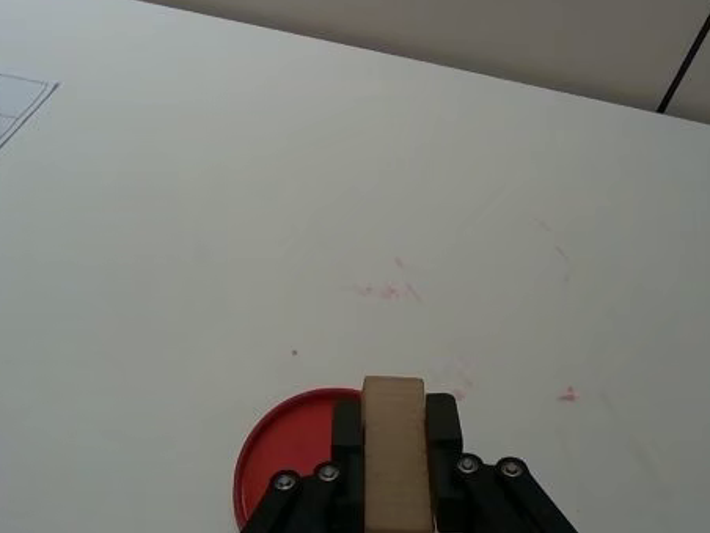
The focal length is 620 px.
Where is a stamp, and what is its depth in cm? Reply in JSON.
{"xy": [393, 453], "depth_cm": 15.6}
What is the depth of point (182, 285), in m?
0.249
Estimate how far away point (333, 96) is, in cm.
33.8
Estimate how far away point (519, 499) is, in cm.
13.7
